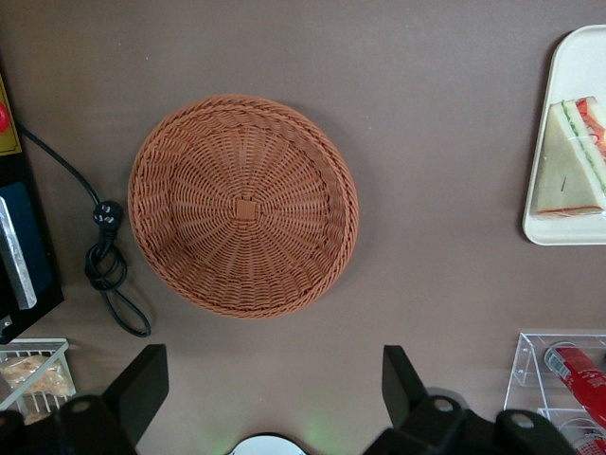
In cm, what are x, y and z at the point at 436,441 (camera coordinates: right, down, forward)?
(3.2, 5.0, 8.8)

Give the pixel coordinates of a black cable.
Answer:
(107,260)

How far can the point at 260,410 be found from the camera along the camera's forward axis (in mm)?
645

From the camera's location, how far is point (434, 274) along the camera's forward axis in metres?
0.537

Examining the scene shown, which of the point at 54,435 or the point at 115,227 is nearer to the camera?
the point at 54,435

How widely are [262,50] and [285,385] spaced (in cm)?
51.3

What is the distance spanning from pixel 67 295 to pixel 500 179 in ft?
2.196

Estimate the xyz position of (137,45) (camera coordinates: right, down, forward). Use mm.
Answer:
(-208, -231, 453)

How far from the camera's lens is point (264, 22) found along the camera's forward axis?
436 mm

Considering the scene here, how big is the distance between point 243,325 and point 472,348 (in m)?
0.365

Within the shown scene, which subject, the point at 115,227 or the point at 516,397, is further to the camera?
the point at 516,397

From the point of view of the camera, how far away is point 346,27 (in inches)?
17.06

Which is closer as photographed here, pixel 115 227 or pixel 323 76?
pixel 323 76

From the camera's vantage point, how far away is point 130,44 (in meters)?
0.453

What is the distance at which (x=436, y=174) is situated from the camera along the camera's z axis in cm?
48.7

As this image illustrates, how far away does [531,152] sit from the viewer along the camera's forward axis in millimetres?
472

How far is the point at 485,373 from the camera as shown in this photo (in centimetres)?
59.2

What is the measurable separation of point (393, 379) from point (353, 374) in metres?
0.516
